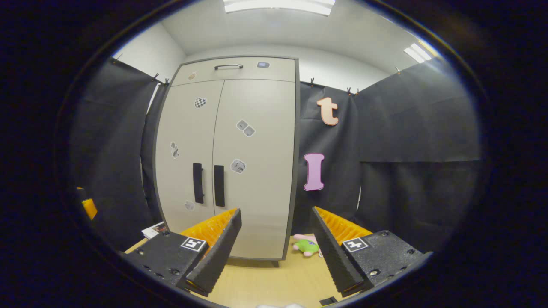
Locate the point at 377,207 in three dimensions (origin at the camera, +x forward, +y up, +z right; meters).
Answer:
(0.813, -0.460, 0.833)

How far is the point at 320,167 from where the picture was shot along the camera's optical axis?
3.374 ft

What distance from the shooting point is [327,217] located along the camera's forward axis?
0.385ft

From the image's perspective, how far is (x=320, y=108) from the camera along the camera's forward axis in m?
1.065

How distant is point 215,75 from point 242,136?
1.035 feet

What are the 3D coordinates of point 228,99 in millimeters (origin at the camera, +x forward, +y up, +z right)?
(413, 227, -159)

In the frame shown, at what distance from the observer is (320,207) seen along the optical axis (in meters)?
1.030

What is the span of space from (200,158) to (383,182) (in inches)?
46.83

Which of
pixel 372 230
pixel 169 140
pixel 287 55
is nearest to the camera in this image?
pixel 169 140

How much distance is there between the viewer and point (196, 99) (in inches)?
15.66

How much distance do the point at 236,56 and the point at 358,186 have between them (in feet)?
4.519

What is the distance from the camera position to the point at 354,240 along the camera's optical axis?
0.065 meters

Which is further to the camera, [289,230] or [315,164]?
[315,164]

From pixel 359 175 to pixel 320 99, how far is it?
84.2 centimetres

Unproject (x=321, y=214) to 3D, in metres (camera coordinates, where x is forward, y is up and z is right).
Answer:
(0.126, -0.067, 0.049)

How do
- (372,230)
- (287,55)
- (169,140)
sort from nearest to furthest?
1. (169,140)
2. (372,230)
3. (287,55)

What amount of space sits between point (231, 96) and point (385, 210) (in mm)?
1272

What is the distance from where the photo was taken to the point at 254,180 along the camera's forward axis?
416 mm

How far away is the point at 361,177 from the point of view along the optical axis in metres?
1.041

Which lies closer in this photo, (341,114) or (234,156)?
(234,156)

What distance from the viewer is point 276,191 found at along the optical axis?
42.3cm

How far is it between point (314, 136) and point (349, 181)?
541 millimetres

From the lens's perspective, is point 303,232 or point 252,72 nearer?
point 252,72
